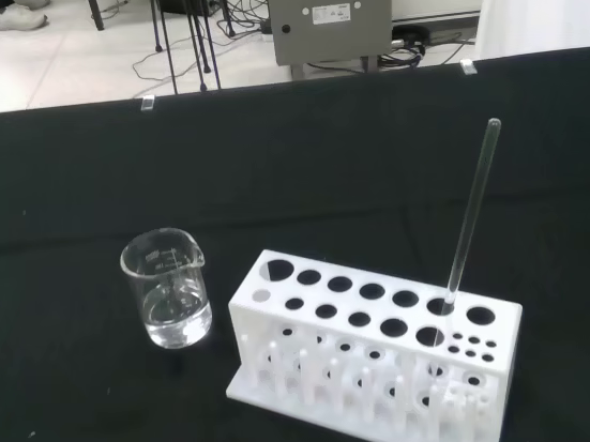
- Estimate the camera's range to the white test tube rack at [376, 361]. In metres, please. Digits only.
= 0.514
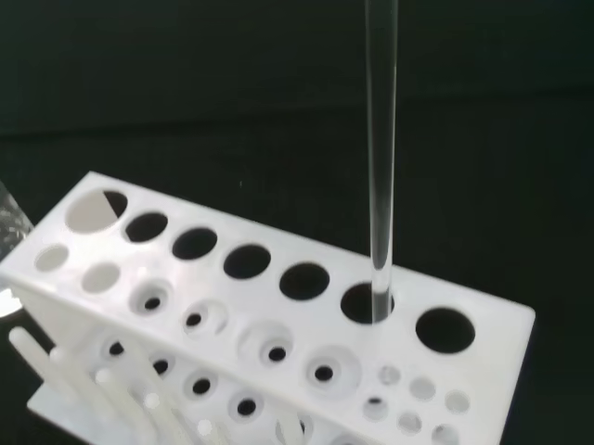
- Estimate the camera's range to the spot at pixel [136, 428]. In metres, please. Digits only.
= 0.276
